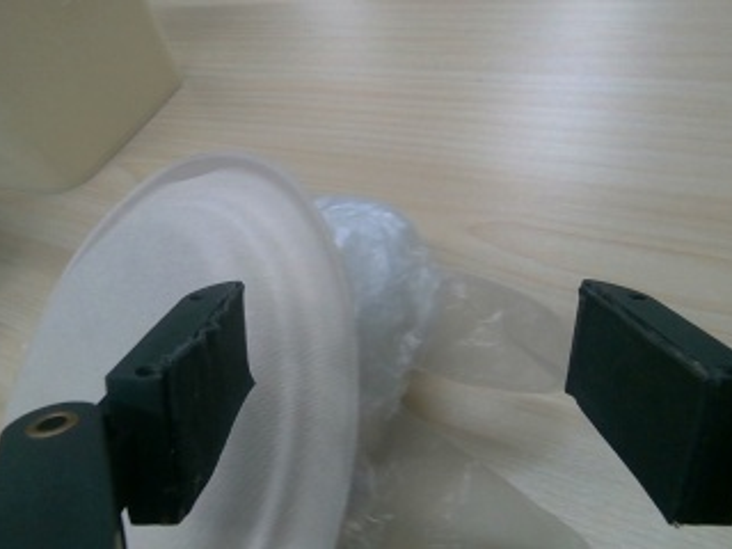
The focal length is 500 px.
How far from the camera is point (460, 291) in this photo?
0.208m

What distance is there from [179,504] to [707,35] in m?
0.356

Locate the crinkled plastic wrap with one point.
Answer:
(394,284)

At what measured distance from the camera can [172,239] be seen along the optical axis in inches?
6.14

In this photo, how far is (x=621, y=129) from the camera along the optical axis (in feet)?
0.826

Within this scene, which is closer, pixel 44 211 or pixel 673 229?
pixel 673 229

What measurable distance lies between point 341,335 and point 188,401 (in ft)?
0.175

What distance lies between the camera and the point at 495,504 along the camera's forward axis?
0.157m

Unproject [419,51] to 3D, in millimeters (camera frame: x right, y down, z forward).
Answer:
(36, -152, 337)

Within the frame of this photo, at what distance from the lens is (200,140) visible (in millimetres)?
321

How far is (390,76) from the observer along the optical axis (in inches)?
12.75

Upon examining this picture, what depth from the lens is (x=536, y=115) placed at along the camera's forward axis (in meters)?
0.271

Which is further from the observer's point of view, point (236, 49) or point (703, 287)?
point (236, 49)

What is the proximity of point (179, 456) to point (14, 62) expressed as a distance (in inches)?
11.34

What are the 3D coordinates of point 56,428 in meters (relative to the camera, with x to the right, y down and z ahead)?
(-0.040, 0.020, 0.063)

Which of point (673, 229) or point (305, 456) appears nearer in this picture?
point (305, 456)

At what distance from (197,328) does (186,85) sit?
346 mm

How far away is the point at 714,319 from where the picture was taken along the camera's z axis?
0.596ft
